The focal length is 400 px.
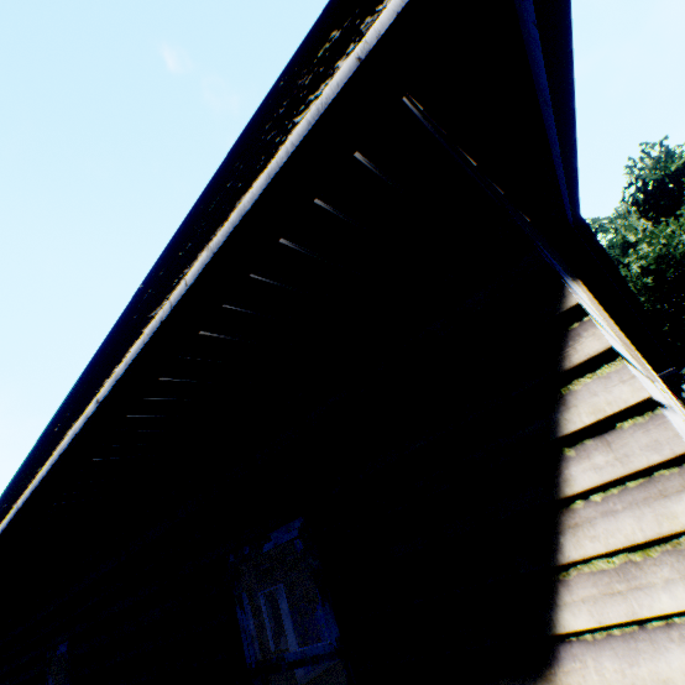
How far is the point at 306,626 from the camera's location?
10460mm

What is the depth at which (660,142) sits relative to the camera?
192 feet

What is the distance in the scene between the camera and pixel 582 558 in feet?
5.31

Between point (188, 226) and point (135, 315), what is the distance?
1.83 feet

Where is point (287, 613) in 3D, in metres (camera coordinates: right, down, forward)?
(-1.47, 7.21, 10.31)

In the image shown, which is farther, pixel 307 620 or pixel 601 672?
pixel 307 620

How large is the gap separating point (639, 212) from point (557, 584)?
3151 inches

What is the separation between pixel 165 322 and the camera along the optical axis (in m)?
1.77

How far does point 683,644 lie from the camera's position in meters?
1.38

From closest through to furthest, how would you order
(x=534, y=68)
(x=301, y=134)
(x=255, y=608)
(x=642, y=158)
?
(x=301, y=134) → (x=534, y=68) → (x=255, y=608) → (x=642, y=158)

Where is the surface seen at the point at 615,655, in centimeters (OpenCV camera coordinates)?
(106, 123, 150)

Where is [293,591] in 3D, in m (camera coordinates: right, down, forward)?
(-1.36, 6.91, 10.78)

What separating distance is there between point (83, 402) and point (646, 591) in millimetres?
2781

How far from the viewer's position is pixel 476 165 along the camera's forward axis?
2.38 m

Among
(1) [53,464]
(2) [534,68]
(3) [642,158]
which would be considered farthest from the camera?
(3) [642,158]

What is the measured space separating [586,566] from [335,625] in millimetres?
1534

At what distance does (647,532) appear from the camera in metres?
1.50

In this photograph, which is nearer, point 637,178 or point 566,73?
point 566,73

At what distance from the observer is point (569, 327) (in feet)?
5.87

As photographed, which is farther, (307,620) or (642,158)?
(642,158)

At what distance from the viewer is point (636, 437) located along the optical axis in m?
1.57

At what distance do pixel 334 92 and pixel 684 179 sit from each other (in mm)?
78468

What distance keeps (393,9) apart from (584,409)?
1.62 m
